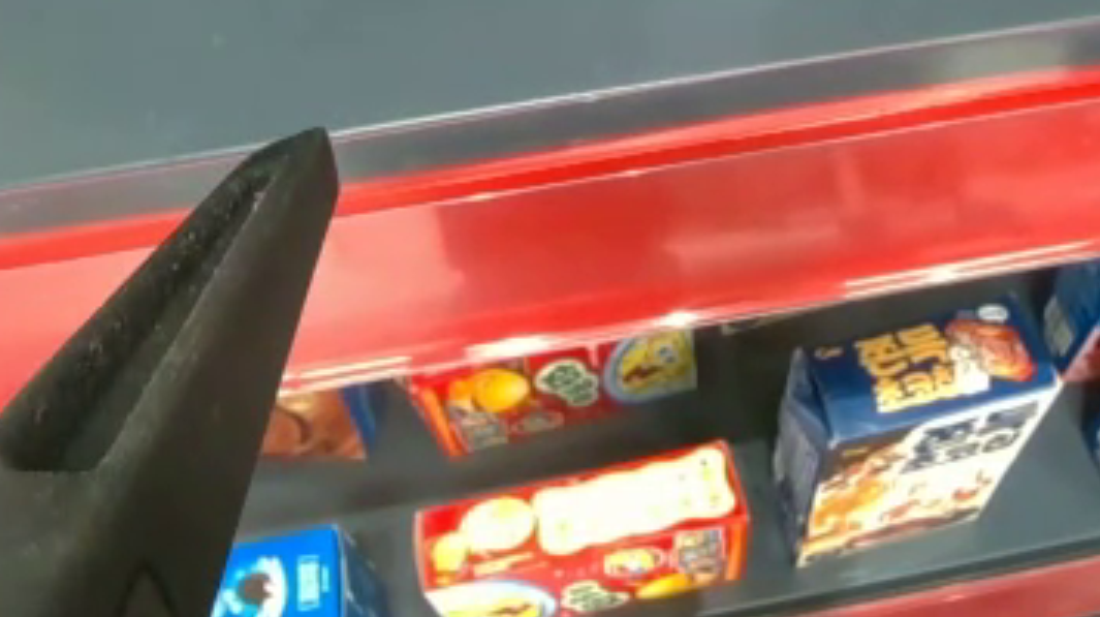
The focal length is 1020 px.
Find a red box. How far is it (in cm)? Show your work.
Pixel: (546, 550)
Opposite edges: (421, 583), (743, 505)
Span in the image = sqrt((743 - 421)**2 + (583 - 505)**2) = 331 px
True span ~ 14.9 cm
Depth = focal length * true span / span in the image = 1020 * 14.9 / 331 = 45.9 cm
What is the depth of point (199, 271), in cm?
9.9
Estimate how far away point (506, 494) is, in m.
0.467
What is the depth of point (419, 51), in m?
0.192
